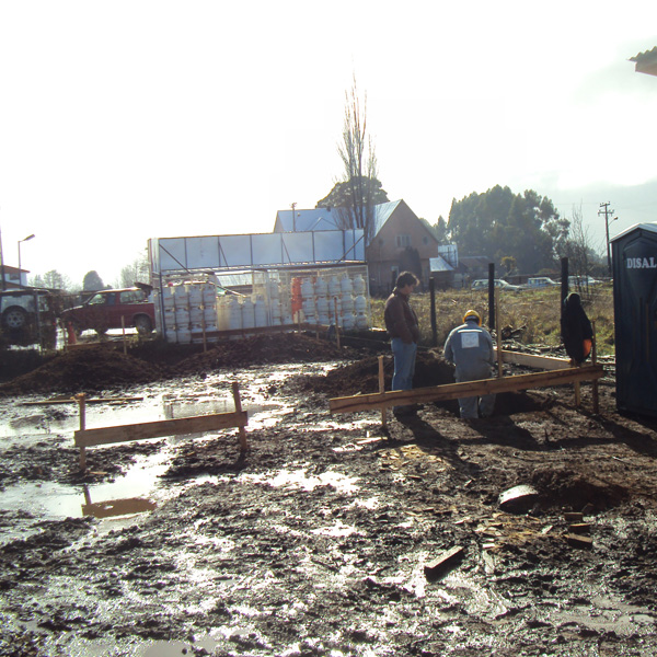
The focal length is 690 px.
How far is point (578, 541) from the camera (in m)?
4.934
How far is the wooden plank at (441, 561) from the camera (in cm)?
468.8
